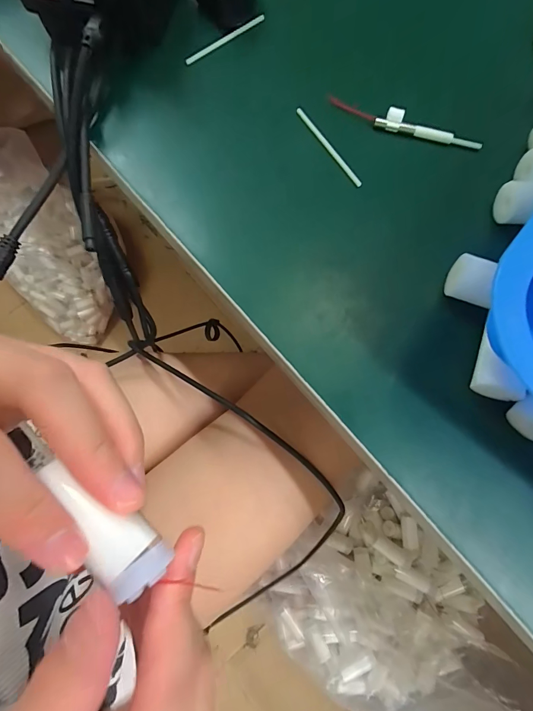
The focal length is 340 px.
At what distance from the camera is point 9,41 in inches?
8.31

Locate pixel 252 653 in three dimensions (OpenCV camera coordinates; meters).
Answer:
(-0.030, 0.646, 0.748)

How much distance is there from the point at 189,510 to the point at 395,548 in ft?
1.044

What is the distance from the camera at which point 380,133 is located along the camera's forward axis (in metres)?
0.202

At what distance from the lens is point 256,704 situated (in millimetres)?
704

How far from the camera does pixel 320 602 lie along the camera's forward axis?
0.467m

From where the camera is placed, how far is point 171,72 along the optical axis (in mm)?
208

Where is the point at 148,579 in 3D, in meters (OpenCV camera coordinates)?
(-0.035, 0.068, 0.104)

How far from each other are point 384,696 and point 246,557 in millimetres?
364

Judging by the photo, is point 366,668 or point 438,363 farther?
point 366,668

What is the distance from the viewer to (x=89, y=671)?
0.298ft

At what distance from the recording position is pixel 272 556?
299 mm

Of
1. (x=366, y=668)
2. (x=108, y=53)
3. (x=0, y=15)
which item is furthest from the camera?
(x=366, y=668)

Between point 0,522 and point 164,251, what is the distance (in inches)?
39.26

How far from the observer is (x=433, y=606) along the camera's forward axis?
45.4 centimetres

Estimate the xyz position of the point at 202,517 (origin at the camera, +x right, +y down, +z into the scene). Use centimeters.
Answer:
(-5.2, 13.1, 27.9)

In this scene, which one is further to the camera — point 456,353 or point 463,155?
point 463,155

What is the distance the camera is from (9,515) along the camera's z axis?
89 millimetres

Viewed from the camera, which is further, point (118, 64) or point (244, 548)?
point (244, 548)

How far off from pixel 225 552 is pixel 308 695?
0.668 metres

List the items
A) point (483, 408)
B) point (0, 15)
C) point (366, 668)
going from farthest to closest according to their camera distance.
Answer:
point (366, 668), point (0, 15), point (483, 408)

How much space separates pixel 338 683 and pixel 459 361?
0.506 m

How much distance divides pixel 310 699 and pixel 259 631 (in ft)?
0.491
